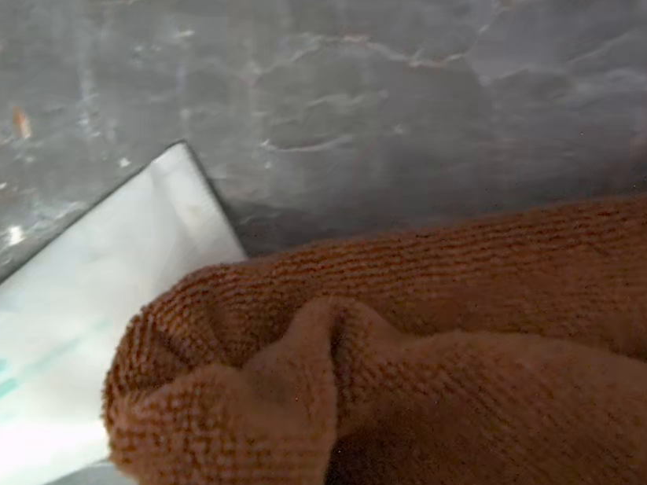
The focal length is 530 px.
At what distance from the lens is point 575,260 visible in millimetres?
101

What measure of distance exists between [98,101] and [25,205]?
0.095 feet

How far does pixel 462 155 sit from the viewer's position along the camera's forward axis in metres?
0.107

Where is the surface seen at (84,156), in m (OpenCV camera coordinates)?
(-0.052, -0.017, 0.107)

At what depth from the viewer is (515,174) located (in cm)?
10.8

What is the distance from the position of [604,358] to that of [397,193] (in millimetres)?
42

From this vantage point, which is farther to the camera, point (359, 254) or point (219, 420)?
point (359, 254)

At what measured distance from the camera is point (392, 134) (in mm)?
106

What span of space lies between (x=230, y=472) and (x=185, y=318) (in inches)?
1.29

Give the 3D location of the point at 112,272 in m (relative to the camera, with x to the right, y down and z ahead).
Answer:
(-0.047, 0.006, 0.112)

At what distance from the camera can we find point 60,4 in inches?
3.83

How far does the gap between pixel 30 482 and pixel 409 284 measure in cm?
9.3

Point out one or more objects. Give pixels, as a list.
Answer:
- folded brown cloth (558, 429)

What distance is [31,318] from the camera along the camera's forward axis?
0.112 meters

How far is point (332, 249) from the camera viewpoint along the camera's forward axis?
0.353 feet

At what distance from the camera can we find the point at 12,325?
0.112 m

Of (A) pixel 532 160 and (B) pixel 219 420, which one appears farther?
(A) pixel 532 160

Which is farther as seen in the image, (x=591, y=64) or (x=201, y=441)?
(x=591, y=64)
